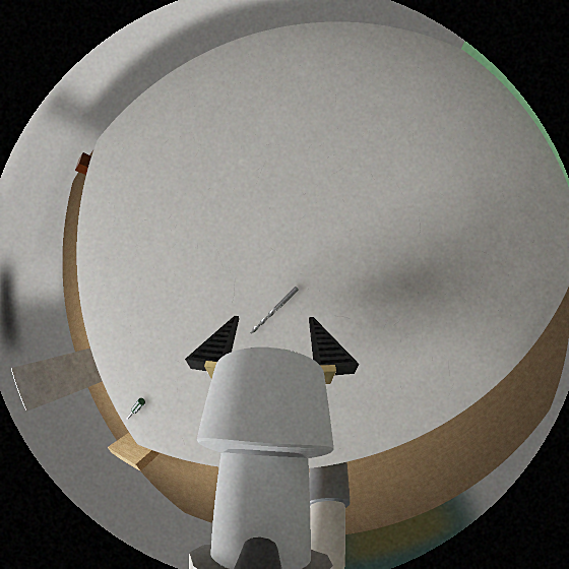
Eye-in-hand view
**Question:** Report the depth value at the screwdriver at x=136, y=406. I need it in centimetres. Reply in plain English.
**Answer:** Looks like 24.3cm.

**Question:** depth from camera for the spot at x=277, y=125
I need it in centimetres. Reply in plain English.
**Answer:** Its depth is about 20.3cm.

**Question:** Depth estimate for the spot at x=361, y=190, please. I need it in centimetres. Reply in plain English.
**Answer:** 18.7cm.

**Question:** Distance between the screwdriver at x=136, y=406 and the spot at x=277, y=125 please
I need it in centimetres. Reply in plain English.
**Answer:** It comes to 56.2cm.

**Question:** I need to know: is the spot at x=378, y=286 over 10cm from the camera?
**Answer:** Yes.

